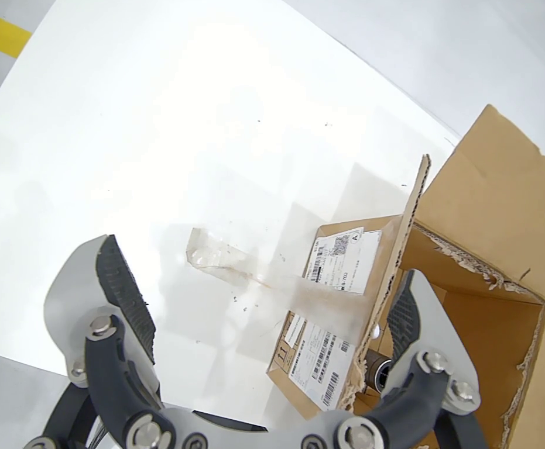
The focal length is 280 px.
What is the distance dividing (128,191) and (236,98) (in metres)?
0.197

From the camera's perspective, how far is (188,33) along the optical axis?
0.386 m

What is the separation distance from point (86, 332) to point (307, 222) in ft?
1.235

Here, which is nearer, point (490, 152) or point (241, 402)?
point (490, 152)

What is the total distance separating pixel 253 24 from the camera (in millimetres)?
423

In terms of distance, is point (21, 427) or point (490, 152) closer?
point (490, 152)

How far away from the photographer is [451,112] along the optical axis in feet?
4.836

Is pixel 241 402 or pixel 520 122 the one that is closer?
pixel 241 402

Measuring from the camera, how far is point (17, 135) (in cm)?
29.9

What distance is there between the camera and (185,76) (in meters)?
0.381

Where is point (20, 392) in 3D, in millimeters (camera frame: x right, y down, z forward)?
(-795, 524, 738)

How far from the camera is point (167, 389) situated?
1.108 ft

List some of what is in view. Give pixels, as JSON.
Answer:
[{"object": "clear tape strip", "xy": [216, 258]}]

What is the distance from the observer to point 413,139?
527mm

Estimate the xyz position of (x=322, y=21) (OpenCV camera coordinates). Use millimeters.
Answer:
(208, -843, 1231)

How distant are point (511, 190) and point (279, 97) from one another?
312 millimetres

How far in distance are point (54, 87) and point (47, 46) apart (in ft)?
0.168

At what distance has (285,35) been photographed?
17.42 inches
